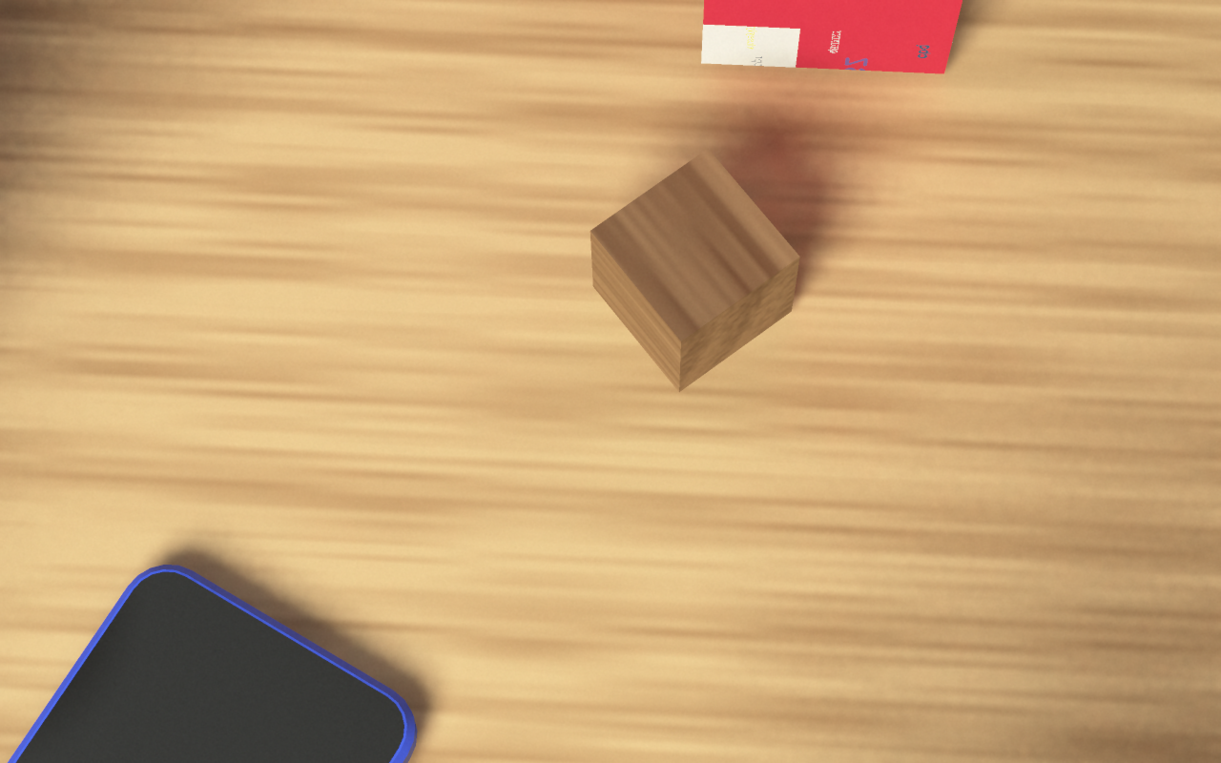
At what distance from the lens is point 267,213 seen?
0.56 m

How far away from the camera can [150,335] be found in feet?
1.79

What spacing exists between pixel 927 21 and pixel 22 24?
0.21 m

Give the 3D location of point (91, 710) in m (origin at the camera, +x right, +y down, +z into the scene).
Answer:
(-0.106, 0.067, 0.509)

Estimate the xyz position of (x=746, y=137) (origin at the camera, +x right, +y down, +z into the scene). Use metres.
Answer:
(0.031, -0.055, 0.560)

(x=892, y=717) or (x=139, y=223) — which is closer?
(x=892, y=717)

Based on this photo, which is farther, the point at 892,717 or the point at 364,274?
the point at 364,274

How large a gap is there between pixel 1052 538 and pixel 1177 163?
9.3 cm

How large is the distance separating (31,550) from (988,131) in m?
0.23

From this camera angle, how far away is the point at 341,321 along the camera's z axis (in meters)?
0.55

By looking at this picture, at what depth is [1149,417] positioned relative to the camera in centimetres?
53.6

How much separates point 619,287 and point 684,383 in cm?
2.7

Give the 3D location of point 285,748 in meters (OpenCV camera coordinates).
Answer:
(-0.066, 0.075, 0.505)

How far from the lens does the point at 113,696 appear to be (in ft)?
1.67

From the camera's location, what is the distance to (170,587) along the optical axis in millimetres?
517

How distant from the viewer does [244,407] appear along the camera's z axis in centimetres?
53.9

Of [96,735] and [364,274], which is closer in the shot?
[96,735]

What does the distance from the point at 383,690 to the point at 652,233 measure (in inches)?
4.32

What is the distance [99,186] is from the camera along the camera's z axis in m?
0.56

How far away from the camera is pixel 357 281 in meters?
0.55

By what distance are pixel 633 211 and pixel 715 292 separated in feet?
0.08
